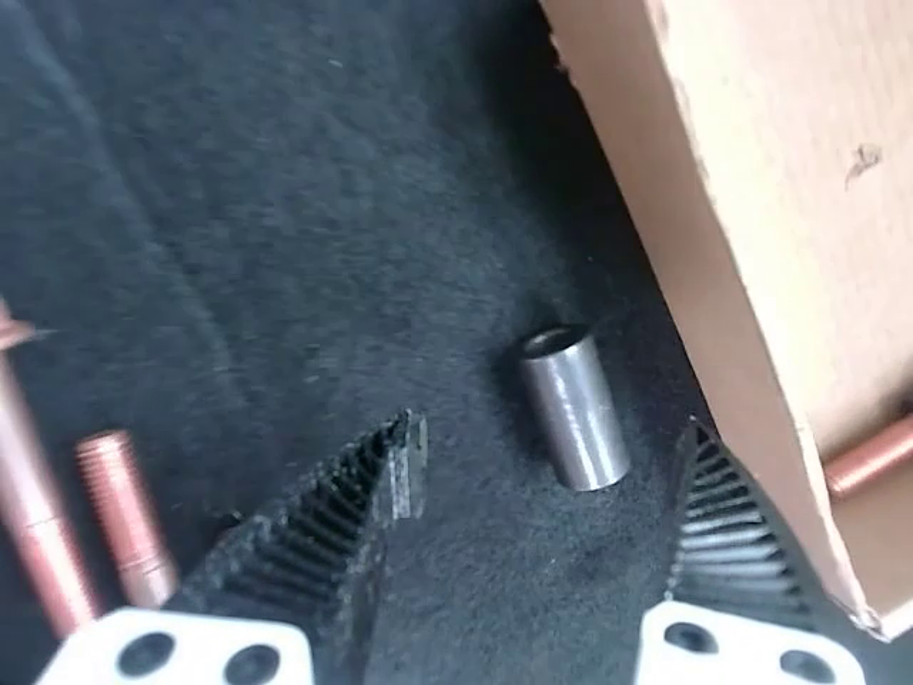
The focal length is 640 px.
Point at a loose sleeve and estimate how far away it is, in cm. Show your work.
Position in the image: (575, 407)
Edges: (550, 330), (597, 488)
Apparent size = sqrt((597 - 550)**2 + (488 - 330)**2) = 165 px
Real size ~ 4.3 cm
Distance from the camera = focal length * real size / apparent size = 640 * 4.3 / 165 = 16.7 cm
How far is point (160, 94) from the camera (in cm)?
14.0
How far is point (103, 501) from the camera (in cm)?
14.7
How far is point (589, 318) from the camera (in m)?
0.17
